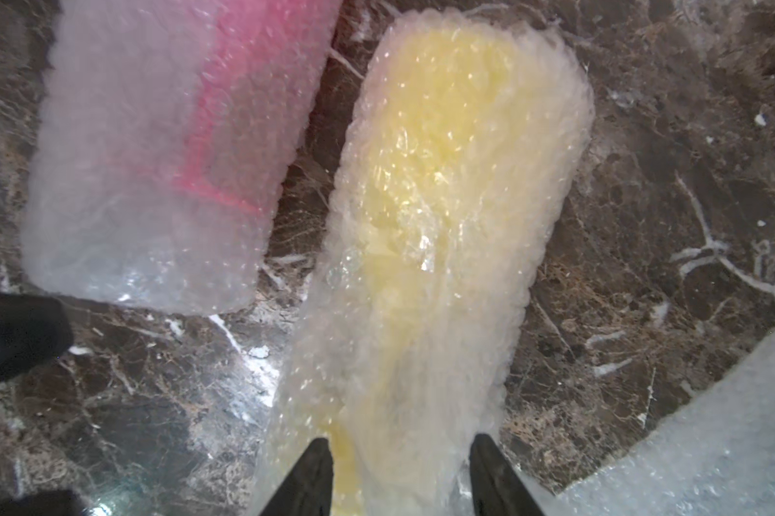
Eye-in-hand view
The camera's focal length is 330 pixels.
**Question:** Which way, and how far, should the hand shift sideways to be centered on the bubble wrap sheet @ [743, 483]?
**Answer:** right: 193 millimeters

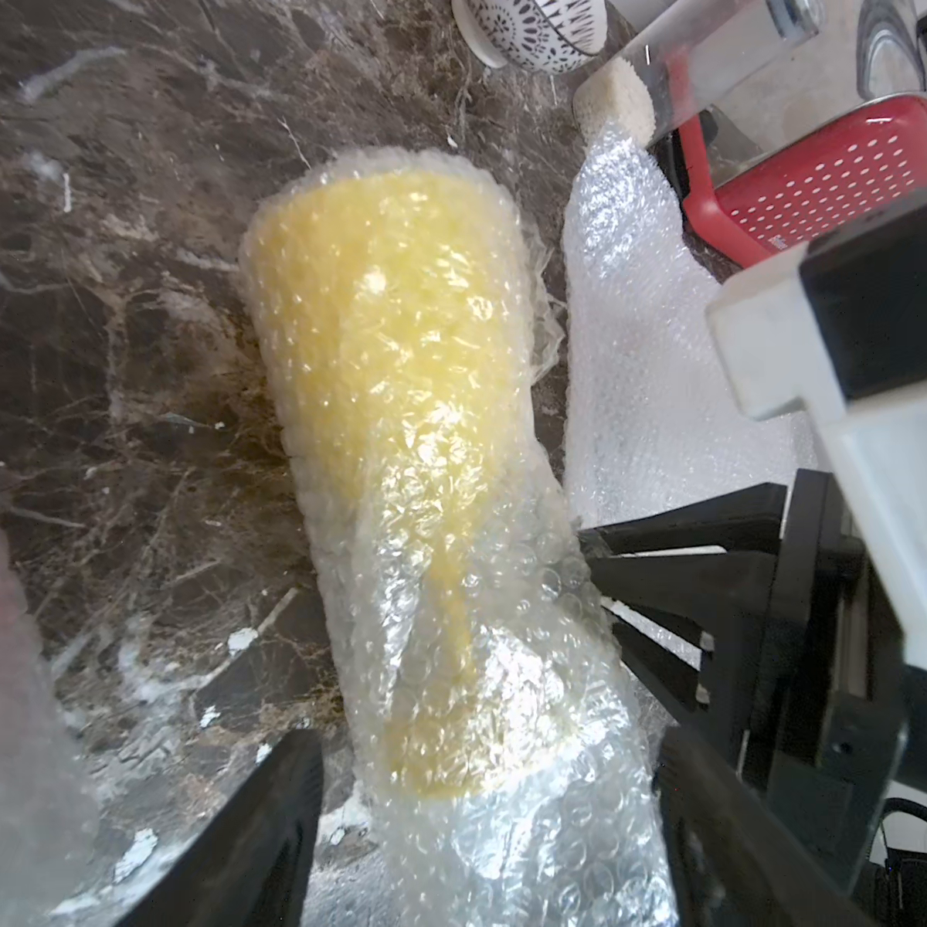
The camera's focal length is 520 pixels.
**Question:** Which way, and how far, should the hand shift sideways to be centered on the bubble wrap tube @ [502, 764]?
**Answer:** right: 4 millimeters

